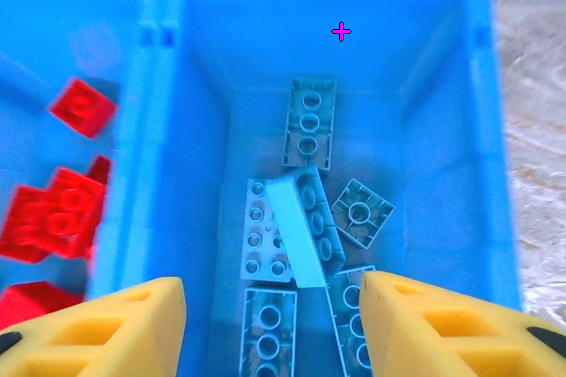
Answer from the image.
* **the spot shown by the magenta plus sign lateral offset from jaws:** Right by 1.6 in.
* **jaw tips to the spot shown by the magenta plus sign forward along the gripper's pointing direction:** 5.5 in.
